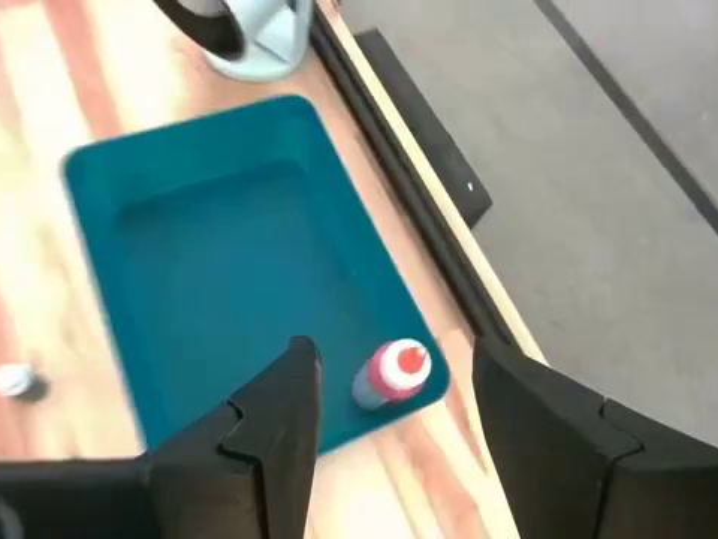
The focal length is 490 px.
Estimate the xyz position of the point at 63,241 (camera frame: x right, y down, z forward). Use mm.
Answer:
(-232, -22, 377)

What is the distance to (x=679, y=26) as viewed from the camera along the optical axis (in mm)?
2088

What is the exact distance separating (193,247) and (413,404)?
0.704ft

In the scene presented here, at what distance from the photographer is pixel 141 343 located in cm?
35.1

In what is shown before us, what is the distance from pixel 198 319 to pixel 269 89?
0.779 feet

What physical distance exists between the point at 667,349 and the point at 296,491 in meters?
1.561

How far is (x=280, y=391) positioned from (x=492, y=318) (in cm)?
34.0

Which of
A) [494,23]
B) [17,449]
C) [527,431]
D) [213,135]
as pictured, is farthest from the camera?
[494,23]

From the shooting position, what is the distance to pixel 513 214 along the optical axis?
1471mm

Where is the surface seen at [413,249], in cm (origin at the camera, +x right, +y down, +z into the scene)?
(4.8, -1.8, 42.9)

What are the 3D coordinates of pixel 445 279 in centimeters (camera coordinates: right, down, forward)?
(7.4, 0.8, 42.2)

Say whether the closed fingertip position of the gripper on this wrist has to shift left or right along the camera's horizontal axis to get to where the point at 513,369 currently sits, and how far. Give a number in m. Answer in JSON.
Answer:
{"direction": "right", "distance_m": 0.019}

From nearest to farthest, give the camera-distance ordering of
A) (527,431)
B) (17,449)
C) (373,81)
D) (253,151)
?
1. (527,431)
2. (17,449)
3. (253,151)
4. (373,81)

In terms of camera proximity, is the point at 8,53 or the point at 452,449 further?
the point at 8,53

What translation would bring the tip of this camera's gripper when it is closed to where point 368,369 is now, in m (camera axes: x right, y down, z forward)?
(-0.002, 0.047, 0.215)

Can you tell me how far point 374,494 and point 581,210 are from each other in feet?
4.578

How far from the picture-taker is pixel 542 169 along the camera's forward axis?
1.565 m

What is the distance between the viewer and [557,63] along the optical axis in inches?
71.46

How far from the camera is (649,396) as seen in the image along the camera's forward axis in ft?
4.249

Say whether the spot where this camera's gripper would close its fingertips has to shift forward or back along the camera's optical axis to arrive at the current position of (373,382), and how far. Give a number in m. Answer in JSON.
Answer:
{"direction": "forward", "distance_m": 0.203}

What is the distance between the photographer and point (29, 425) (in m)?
0.323

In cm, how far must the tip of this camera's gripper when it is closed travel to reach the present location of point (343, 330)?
28.1

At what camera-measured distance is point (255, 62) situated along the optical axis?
459mm

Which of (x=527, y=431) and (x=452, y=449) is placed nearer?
(x=527, y=431)

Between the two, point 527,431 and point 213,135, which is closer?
point 527,431

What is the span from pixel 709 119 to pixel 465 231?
6.439 ft

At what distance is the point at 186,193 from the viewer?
1.349 ft
